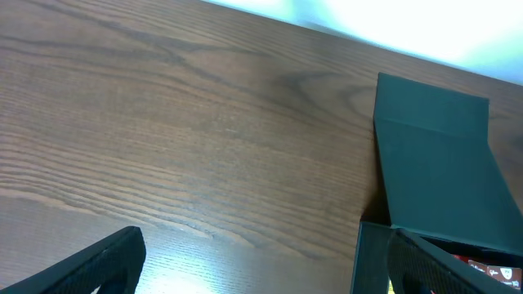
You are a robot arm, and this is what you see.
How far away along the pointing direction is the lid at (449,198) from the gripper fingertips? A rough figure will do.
218 mm
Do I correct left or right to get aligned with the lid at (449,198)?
right
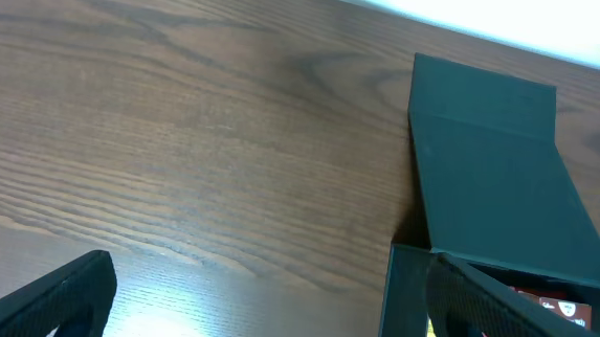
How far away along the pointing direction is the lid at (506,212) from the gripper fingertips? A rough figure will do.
220 mm
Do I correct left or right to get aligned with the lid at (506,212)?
right
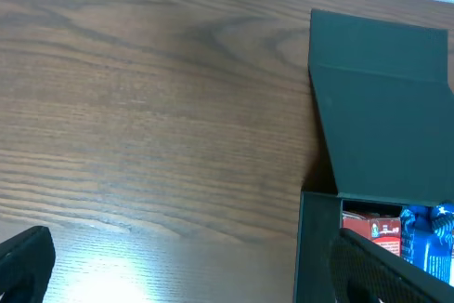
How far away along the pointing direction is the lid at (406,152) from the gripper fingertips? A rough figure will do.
224 mm
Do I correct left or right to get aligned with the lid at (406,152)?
right
